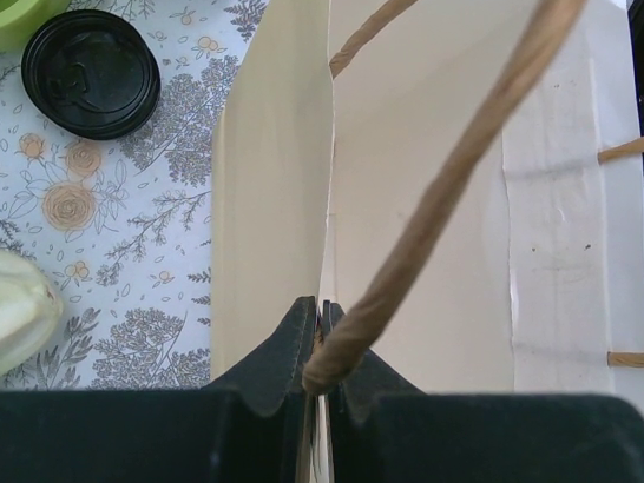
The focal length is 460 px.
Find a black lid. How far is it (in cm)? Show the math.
Location: (90, 73)
Opposite edges: (49, 118), (136, 32)
Span in pixels = √((136 − 49)² + (118 − 32)²) = 122 px
Physical span ≈ 9.2 cm
Depth = focal length × physical span / span in pixels = 460 × 9.2 / 122 = 34.7 cm
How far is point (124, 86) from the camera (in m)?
0.354
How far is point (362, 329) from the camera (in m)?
0.100
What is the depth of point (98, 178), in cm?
37.6
